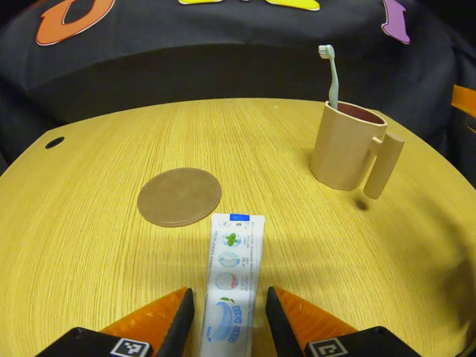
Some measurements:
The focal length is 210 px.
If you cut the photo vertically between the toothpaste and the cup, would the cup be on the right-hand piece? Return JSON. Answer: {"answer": "yes"}
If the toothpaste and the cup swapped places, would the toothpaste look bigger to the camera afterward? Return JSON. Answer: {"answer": "no"}
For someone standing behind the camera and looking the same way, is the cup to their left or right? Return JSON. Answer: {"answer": "right"}
